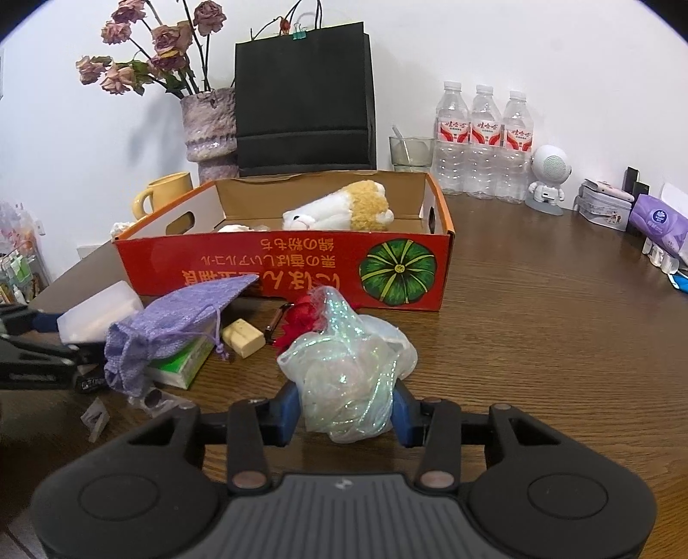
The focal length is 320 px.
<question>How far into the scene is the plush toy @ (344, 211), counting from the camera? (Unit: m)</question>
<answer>0.330 m</answer>
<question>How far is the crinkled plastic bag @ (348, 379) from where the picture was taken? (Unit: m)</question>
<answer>0.126 m</answer>
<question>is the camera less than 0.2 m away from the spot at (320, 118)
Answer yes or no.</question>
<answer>No</answer>
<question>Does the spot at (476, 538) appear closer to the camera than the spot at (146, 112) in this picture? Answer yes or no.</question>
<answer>Yes</answer>
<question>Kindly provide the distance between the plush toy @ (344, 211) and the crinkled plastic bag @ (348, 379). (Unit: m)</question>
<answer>0.244 m</answer>
